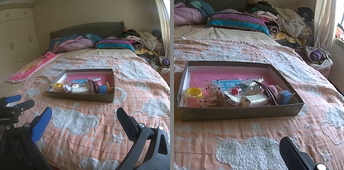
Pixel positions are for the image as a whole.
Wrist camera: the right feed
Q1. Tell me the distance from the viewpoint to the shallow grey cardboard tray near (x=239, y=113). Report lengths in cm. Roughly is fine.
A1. Close to 27 centimeters.

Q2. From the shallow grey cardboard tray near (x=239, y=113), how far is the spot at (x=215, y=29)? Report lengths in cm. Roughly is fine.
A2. ~105 centimeters

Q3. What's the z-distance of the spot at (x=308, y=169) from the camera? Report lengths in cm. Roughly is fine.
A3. 7 centimeters or so.

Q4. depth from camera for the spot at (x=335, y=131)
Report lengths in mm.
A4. 354 millimeters or so.

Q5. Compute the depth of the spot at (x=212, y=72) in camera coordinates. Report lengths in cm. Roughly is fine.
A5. About 43 centimeters.

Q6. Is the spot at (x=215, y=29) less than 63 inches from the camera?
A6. yes

